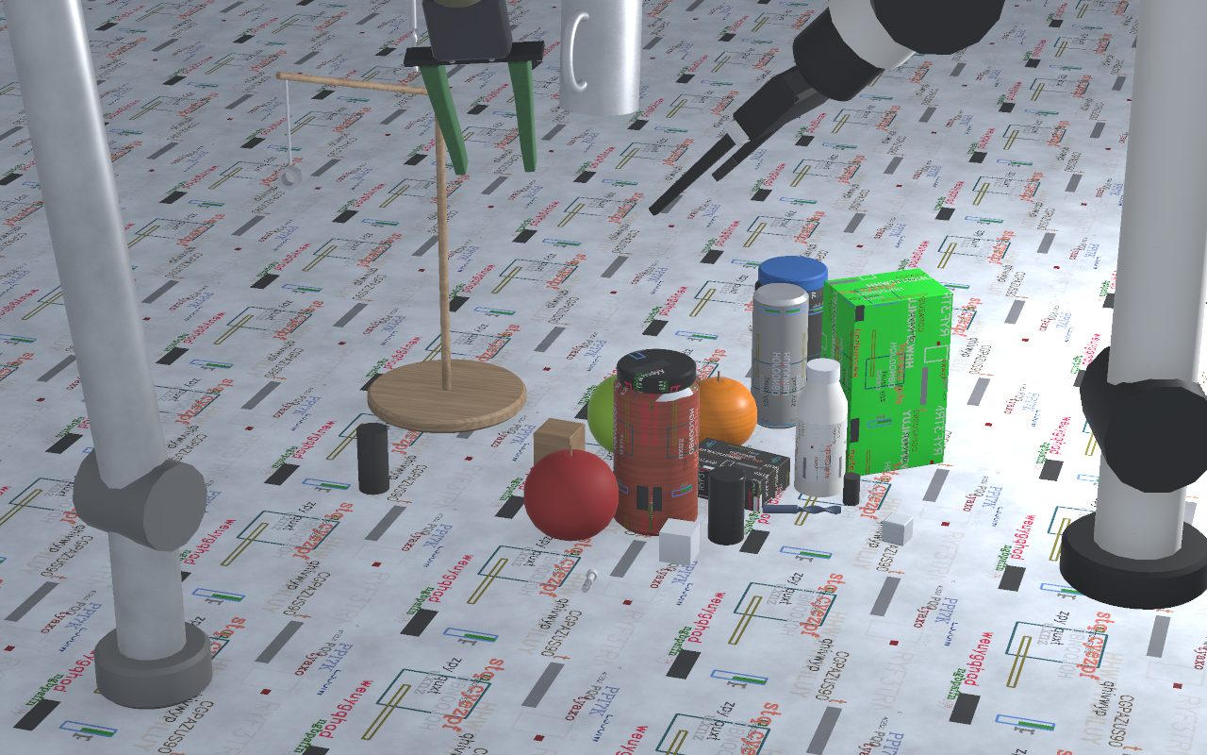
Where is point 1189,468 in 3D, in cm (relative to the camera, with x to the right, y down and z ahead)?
(47.8, 7.4, 204.5)

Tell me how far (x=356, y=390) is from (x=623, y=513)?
0.413m

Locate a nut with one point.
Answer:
[285,181]

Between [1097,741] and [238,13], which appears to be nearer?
[1097,741]

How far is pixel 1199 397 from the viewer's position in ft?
6.628

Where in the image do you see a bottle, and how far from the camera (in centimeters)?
[820,431], 225.8 centimeters

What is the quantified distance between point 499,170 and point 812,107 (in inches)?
49.05

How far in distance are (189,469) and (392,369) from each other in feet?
2.099

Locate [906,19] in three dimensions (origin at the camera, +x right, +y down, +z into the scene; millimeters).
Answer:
(215, -253, 1774)

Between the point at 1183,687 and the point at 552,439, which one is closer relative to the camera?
the point at 1183,687

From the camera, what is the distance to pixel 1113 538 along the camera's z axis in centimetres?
210.0

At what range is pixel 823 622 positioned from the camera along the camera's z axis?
206.8 centimetres

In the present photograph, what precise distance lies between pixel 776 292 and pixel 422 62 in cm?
45.9

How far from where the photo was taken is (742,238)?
9.575 ft

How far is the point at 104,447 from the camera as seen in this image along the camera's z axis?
186.6cm

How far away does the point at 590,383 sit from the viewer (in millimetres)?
2525

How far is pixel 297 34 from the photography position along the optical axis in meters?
3.734

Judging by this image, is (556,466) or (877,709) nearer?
(877,709)

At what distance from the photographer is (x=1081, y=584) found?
6.907 ft
